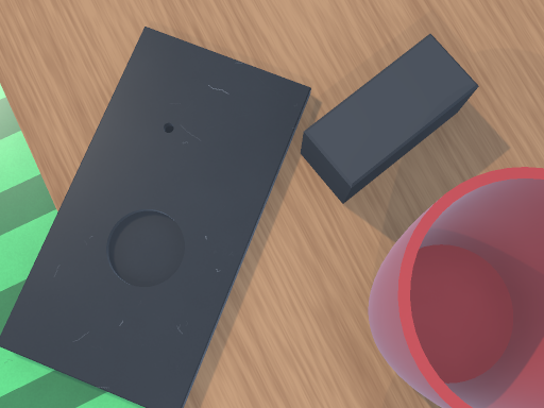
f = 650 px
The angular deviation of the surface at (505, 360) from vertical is 8 deg.
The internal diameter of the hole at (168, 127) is 4 mm.
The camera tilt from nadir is 12 deg.
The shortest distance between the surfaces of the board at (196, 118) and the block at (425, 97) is 5 mm.
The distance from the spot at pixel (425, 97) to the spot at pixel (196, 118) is 92 mm.
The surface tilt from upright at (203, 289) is 90 deg.
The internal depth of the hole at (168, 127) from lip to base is 4 mm.
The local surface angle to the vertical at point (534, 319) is 5 deg.
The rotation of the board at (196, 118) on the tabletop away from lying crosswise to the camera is 68 deg.
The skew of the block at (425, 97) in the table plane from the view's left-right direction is 39 deg.
